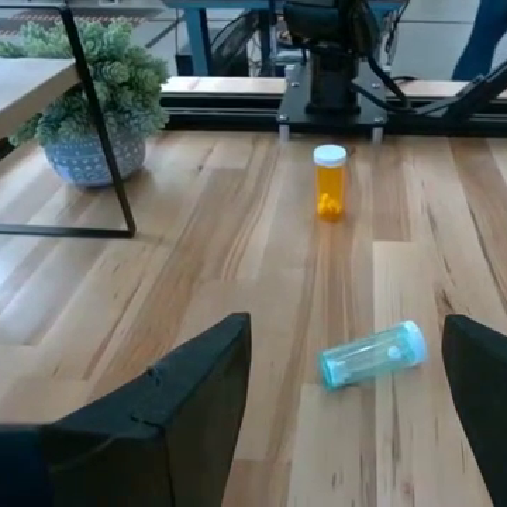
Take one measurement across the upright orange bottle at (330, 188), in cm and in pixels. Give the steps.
True size ≈ 6.5 cm
Edges: (330, 144), (330, 218)
Size in the image = 218 - 144 = 74 px
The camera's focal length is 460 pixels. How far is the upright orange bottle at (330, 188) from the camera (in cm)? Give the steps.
Distance = focal length × true size / size in the image = 460 × 6.5 / 74 = 40.4 cm
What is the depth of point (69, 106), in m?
0.383
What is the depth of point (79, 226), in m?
0.406
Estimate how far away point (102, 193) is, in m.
0.446
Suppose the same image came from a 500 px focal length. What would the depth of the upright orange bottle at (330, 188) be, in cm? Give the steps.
Distance = focal length × true size / size in the image = 500 × 6.5 / 74 = 43.9 cm
